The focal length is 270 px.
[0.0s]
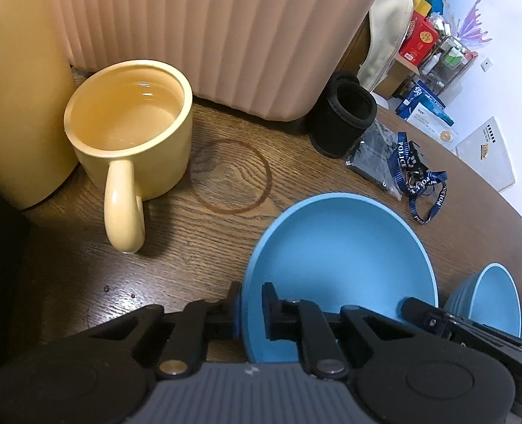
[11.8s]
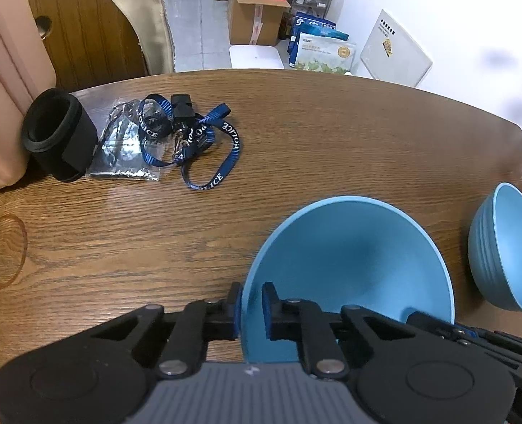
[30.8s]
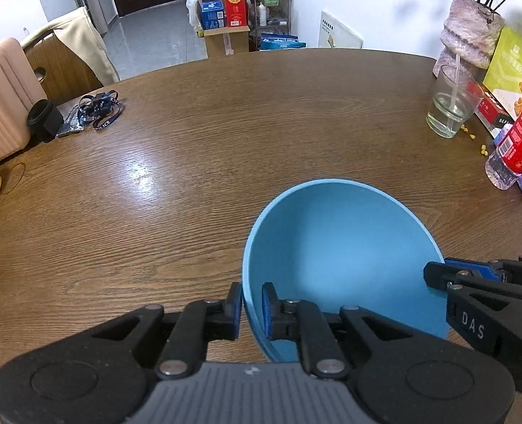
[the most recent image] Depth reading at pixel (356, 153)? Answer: 34.9 cm
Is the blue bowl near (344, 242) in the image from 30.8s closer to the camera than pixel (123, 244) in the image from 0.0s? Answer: no
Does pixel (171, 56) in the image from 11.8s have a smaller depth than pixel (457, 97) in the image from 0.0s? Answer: yes
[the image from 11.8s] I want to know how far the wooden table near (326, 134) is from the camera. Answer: 28.0 cm
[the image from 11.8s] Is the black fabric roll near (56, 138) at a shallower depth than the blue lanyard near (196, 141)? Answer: yes
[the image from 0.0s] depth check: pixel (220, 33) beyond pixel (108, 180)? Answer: yes
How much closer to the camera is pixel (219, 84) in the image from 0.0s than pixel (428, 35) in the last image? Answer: 33.1 cm
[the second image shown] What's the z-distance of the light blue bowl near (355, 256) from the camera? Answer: 19.2 cm
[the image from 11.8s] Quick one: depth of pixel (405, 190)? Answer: 26.9 cm
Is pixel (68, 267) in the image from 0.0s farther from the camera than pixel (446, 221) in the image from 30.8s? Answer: no
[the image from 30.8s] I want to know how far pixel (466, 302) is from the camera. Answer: 8.8 cm
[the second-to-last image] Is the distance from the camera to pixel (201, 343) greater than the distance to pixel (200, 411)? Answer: yes
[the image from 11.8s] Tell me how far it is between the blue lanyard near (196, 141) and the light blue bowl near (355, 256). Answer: 16.7 cm
